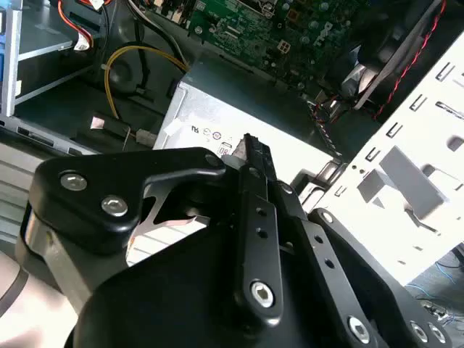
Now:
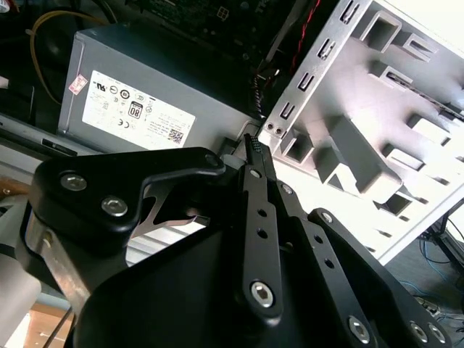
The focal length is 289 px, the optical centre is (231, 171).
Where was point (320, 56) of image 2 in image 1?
[412, 108]
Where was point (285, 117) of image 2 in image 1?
[369, 159]
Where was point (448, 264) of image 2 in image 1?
[458, 268]
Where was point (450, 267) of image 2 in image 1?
[460, 271]
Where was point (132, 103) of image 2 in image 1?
[222, 143]
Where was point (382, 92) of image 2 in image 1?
[427, 118]
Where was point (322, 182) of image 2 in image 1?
[367, 202]
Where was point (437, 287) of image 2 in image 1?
[446, 291]
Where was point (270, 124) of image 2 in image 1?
[354, 165]
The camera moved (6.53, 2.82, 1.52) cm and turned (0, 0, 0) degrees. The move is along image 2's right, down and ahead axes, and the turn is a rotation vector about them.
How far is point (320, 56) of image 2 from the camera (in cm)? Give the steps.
Same point in image 1: (412, 108)
Lens distortion: small
With the camera's turn undone = (412, 108) rotated by (0, 0, 0) degrees = (412, 108)
Parallax in x = 412 − 320 = 92 px
Pixels from centre = 412 − 231 = 181 px
Depth = (focal length × move right − pixels from centre × move ahead) ÷ parallax = (289 × 6.53 − 181 × 1.52) ÷ 92 = (1887.17 − 275.12) ÷ 92 = 1612.05 ÷ 92 = 17.5 cm
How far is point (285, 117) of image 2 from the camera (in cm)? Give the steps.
Same point in image 1: (369, 159)
Lens distortion: small
With the camera's turn undone = (369, 159) rotated by (0, 0, 0) degrees = (369, 159)
Parallax in x = 369 − 285 = 84 px
Pixels from centre = 369 − 231 = 138 px
Depth = (focal length × move right − pixels from centre × move ahead) ÷ parallax = (289 × 6.53 − 138 × 1.52) ÷ 84 = (1887.17 − 209.76) ÷ 84 = 1677.41 ÷ 84 = 20.0 cm
